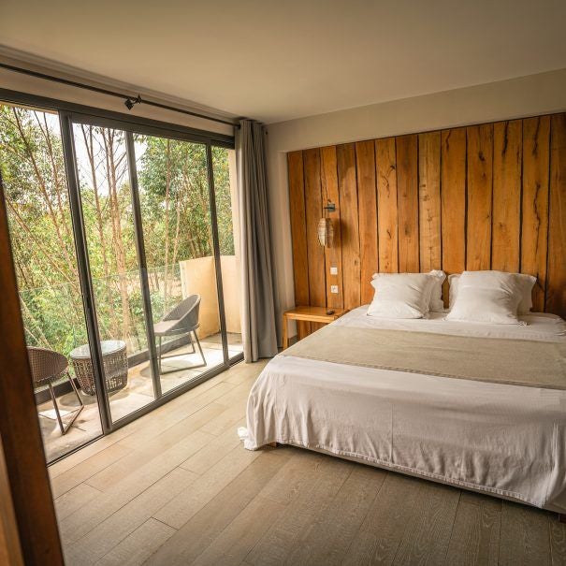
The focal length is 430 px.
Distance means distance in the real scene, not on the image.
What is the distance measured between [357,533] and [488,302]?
1975 mm

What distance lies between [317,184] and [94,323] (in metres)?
2.51

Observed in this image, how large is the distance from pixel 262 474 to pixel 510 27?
9.29 ft

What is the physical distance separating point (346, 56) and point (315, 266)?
87.2 inches

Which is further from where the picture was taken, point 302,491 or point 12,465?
point 302,491

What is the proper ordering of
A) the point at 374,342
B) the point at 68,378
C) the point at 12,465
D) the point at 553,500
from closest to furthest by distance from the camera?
the point at 12,465, the point at 553,500, the point at 374,342, the point at 68,378

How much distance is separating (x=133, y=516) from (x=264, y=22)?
2.55m

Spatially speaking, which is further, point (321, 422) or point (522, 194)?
point (522, 194)

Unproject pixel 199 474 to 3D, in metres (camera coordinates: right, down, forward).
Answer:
(-0.48, 1.11, 2.49)

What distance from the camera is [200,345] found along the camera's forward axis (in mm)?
3953

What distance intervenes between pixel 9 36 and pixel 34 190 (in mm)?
1612

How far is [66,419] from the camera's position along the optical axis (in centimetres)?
336

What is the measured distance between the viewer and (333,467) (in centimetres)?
249

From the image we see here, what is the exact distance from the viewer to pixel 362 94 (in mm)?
3496

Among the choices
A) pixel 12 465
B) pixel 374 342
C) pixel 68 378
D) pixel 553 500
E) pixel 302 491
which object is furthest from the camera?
pixel 68 378

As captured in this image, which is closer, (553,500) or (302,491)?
(553,500)

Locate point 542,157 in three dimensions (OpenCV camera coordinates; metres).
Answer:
(2.00, -0.97, 3.31)

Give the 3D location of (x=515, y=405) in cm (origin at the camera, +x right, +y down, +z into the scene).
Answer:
(110, 58, 203)

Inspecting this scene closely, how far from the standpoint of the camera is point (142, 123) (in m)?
3.18

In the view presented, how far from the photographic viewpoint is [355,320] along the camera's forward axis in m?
3.57

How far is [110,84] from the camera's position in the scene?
9.46 ft

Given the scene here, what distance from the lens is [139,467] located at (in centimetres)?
259

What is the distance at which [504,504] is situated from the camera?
6.85 feet
